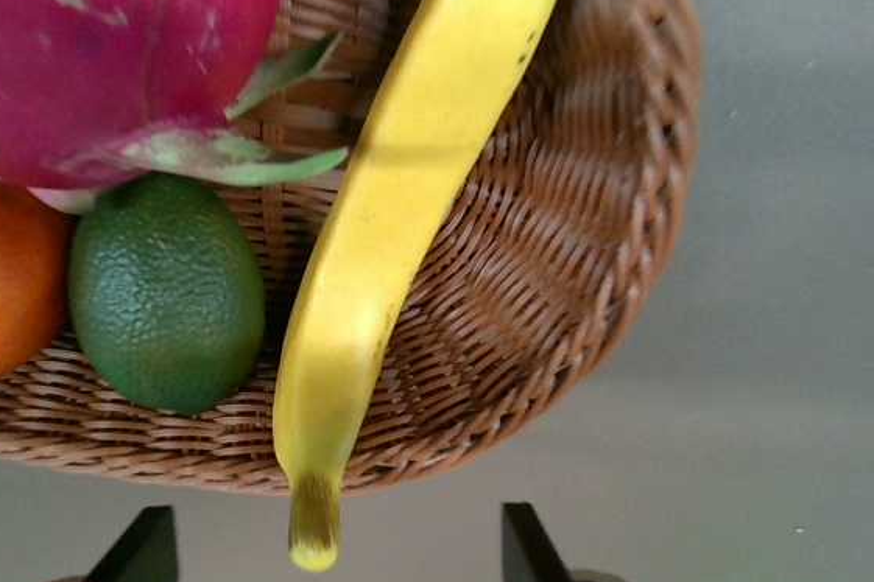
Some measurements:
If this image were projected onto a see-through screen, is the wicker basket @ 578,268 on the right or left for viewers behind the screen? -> left
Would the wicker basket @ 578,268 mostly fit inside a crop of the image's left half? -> no
